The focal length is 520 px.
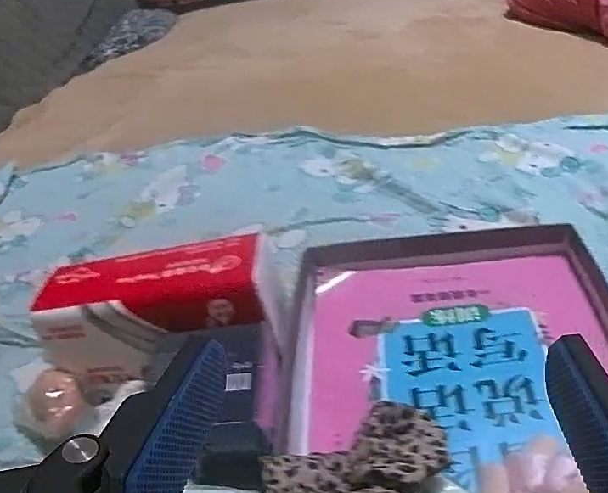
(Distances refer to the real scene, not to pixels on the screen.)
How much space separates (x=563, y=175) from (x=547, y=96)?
0.795 feet

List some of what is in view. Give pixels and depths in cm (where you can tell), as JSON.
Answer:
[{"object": "leopard scrunchie", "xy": [358, 462]}, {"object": "dark tray", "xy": [452, 245], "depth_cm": 41.9}, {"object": "pink book", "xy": [443, 344], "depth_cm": 35.8}]

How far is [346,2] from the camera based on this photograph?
149.6 centimetres

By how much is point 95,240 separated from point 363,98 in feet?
1.49

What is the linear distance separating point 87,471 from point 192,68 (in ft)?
3.64

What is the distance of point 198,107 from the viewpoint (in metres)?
0.87

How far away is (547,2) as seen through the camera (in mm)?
971

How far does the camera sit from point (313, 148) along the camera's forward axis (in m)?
0.66

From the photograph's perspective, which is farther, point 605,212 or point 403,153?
point 403,153

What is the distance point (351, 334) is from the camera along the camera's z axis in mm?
382

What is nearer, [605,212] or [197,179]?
[605,212]

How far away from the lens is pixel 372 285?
0.42 meters

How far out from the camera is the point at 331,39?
1115 mm

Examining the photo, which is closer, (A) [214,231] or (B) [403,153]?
(A) [214,231]

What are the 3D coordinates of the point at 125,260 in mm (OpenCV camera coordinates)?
(-135, 12, 380)

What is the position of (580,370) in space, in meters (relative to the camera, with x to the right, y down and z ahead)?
(0.054, 0.026, 0.093)

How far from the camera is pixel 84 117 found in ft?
3.06

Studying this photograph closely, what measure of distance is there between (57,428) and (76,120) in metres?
0.75
